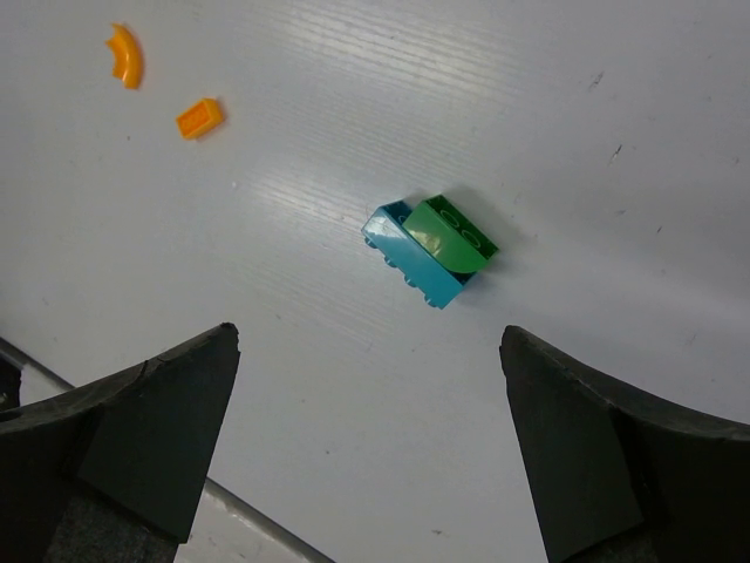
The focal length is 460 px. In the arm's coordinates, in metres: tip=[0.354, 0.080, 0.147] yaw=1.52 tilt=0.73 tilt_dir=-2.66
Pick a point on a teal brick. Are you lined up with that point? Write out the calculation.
Teal brick: at (410, 252)
Going straight down, the gripper lands at: (458, 266)
Offset right in the image ≈ -0.026 m
Offset up in the image ≈ 0.005 m
Image right, in the arm's axes = (cos(yaw), sin(yaw)) = (cos(1.52), sin(1.52)) = (0.051, 0.999)
Image up, in the arm's axes = (-sin(yaw), cos(yaw)) = (-0.999, 0.051)
Move = offset right × image right + offset up × image up = -0.026 × (0.051, 0.999) + 0.005 × (-0.999, 0.051) = (-0.006, -0.026) m
Target = tip + move = (0.354, 0.080) + (-0.006, -0.026) = (0.348, 0.054) m
Length of the move = √((-0.006)² + (-0.026)²) = 0.027 m
Lined up (within 0.02 m)? 0.027 ≥ 0.02, so no
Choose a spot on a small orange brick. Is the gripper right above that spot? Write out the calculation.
Small orange brick: at (199, 119)
Going straight down, the gripper lands at: (458, 266)
Offset right in the image ≈ -0.189 m
Offset up in the image ≈ 0.079 m
Image right, in the arm's axes = (cos(yaw), sin(yaw)) = (cos(1.52), sin(1.52)) = (0.051, 0.999)
Image up, in the arm's axes = (-sin(yaw), cos(yaw)) = (-0.999, 0.051)
Move = offset right × image right + offset up × image up = -0.189 × (0.051, 0.999) + 0.079 × (-0.999, 0.051) = (-0.089, -0.185) m
Target = tip + move = (0.354, 0.080) + (-0.089, -0.185) = (0.265, -0.105) m
Length of the move = √((-0.089)² + (-0.185)²) = 0.205 m
Lined up (within 0.02 m)? 0.205 ≥ 0.02, so no
